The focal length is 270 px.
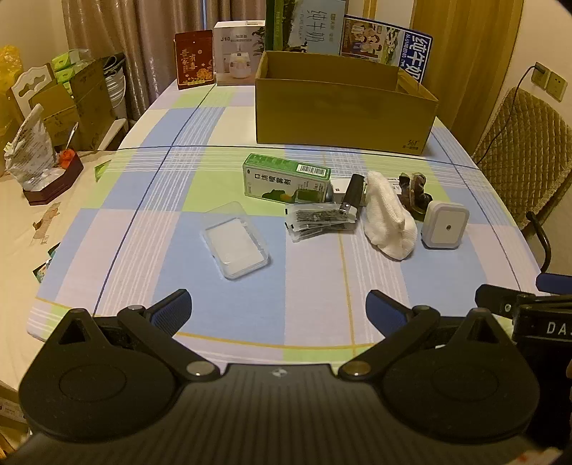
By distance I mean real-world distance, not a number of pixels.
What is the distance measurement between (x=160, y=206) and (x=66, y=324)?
326 mm

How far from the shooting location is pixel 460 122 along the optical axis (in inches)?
34.31

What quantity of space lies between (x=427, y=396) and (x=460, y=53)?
3.571 feet

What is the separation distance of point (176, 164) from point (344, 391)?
45.9 centimetres

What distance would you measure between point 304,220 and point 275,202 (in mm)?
69

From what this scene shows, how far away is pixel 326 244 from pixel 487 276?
256 mm

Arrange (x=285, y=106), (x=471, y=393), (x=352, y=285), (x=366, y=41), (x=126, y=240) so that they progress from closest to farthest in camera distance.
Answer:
1. (x=471, y=393)
2. (x=352, y=285)
3. (x=126, y=240)
4. (x=285, y=106)
5. (x=366, y=41)

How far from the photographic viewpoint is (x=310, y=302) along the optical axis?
11.12 inches

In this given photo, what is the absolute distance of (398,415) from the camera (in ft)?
0.136

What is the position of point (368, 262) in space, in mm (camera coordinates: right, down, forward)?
(111, 44, 319)

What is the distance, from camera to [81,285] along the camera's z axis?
270mm

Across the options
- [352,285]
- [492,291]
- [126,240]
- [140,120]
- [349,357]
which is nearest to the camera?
[492,291]

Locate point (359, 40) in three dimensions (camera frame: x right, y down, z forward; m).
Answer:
(0.229, -0.532, 0.600)

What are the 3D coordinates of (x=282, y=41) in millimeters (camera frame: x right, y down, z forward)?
(9, -489, 582)

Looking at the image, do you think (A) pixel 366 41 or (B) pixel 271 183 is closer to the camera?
(B) pixel 271 183

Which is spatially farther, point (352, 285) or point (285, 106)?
point (285, 106)

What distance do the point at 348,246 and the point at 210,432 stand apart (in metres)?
0.313

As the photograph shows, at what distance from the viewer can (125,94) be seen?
1393 mm

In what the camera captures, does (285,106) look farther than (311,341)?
Yes

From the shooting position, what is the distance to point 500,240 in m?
0.346

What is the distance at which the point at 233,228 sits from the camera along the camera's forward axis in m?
0.347

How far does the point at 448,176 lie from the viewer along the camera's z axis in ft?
1.498

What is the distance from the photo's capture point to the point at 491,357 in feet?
0.165
